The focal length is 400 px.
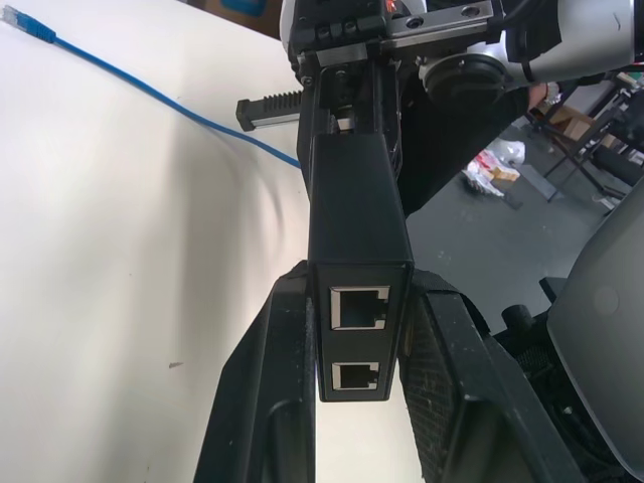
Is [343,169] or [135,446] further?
[135,446]

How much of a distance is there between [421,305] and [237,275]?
0.620 ft

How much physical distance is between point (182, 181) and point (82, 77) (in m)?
0.135

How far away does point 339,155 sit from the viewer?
0.107 metres

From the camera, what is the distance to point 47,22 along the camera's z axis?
347mm

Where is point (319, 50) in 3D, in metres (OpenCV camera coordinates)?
(-0.001, -0.075, 0.153)

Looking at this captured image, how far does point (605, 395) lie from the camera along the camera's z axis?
0.844ft

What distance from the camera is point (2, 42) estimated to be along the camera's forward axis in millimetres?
306

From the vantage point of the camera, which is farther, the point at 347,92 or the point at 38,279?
the point at 38,279

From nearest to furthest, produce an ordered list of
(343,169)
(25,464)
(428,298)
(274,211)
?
(428,298) → (343,169) → (25,464) → (274,211)

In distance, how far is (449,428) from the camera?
6.2 cm

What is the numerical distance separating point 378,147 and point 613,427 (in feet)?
0.894

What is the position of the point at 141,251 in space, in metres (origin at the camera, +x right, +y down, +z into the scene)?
(-0.107, 0.004, 0.232)

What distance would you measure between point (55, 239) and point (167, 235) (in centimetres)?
5.9

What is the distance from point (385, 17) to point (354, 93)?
30mm

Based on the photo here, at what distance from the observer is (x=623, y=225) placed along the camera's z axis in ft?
0.818

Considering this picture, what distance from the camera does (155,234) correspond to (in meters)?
0.243

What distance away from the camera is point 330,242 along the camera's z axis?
81mm

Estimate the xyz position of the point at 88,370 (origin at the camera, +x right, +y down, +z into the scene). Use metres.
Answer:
(-0.108, 0.058, 0.180)

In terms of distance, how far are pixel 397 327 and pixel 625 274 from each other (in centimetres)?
23.0

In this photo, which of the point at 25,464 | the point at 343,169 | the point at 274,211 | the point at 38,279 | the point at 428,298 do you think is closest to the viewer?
the point at 428,298

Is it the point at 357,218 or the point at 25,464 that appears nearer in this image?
the point at 357,218

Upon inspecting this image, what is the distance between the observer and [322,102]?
0.530 ft
